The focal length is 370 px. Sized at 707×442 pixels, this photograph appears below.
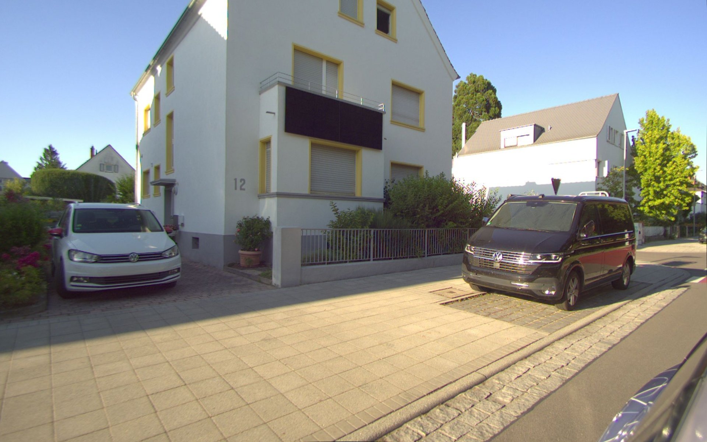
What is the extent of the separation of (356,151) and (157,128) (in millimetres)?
9142

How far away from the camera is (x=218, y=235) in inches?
382

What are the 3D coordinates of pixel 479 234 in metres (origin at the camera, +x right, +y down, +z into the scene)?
(2.49, 0.32, 6.94)

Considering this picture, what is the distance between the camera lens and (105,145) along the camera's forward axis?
180 ft

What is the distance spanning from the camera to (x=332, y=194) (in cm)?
1038

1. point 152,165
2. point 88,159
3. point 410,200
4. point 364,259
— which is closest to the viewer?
point 364,259

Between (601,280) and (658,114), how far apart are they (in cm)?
3486

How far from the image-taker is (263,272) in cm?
808

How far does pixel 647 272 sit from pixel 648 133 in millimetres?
27518

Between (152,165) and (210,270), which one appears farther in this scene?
(152,165)

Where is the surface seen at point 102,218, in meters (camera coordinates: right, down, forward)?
(-4.47, 0.03, 6.64)

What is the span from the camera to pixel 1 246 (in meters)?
6.31

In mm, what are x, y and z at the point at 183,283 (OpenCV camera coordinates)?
(-3421, 1325, 7544)

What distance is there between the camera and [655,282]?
851cm

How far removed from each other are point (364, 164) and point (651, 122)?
1310 inches

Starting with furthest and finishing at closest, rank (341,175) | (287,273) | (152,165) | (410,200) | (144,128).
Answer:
(144,128) > (152,165) > (341,175) > (410,200) > (287,273)

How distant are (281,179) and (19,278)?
541 cm

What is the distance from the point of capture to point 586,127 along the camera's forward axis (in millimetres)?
29008

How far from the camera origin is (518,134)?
3244 cm

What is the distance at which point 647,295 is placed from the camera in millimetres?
7292

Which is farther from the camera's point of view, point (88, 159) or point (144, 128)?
point (88, 159)

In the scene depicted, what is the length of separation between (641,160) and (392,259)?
31948mm

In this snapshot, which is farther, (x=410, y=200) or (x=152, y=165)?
(x=152, y=165)
